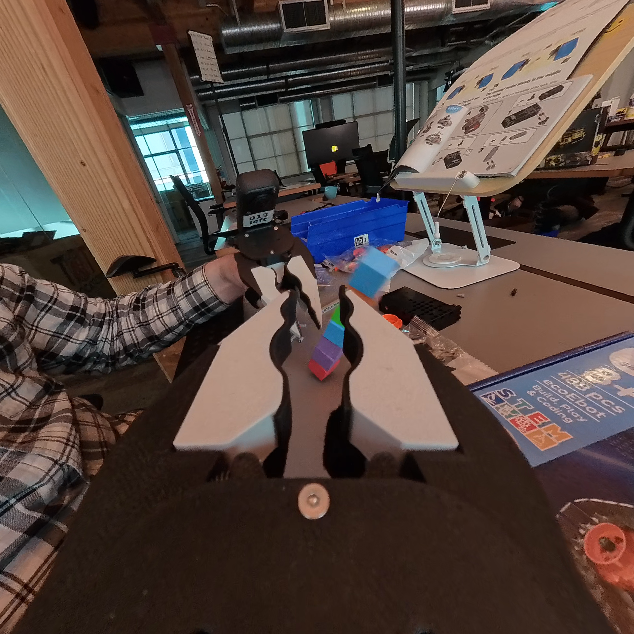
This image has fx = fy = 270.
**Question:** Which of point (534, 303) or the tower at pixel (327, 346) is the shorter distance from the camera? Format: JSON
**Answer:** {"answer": "tower at pixel (327, 346)"}

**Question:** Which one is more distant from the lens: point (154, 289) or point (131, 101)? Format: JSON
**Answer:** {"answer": "point (131, 101)"}

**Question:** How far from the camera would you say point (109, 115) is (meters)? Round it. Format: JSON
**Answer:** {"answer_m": 0.70}

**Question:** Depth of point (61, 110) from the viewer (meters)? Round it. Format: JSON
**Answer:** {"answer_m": 0.61}

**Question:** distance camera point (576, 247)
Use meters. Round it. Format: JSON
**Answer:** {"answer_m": 0.52}

